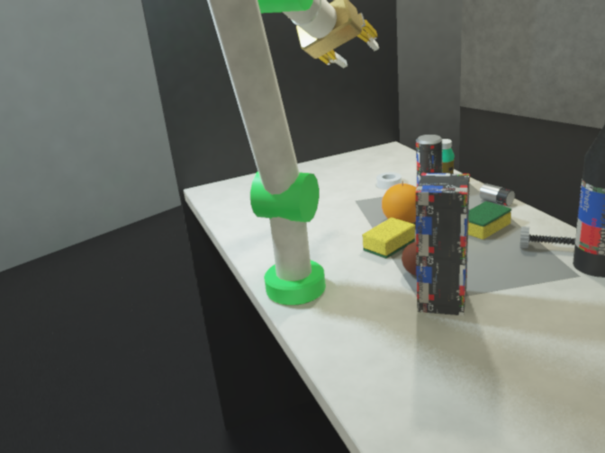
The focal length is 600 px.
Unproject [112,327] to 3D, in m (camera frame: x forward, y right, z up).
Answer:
(2.359, -0.744, -0.395)

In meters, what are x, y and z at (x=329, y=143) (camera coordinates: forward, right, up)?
(1.576, 0.072, 0.218)

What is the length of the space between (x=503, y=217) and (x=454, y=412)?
1.657ft

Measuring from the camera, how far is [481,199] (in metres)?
1.258

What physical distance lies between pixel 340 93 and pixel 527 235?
2.228ft

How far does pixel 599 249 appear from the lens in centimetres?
93.1

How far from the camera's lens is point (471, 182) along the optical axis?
134.7cm

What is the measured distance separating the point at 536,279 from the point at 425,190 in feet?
0.913

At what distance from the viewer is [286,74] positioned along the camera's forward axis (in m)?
1.462

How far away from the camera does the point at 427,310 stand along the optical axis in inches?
35.55

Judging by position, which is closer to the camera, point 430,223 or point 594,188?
point 430,223

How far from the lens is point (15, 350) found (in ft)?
7.486

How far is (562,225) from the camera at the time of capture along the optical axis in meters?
1.120

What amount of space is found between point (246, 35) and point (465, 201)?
359mm

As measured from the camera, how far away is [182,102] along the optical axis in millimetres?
1391

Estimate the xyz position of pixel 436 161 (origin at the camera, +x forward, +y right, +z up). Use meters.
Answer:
(1.225, 0.271, 0.133)

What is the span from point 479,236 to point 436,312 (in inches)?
10.13

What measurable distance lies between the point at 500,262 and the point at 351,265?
251 millimetres

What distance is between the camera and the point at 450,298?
2.896 feet
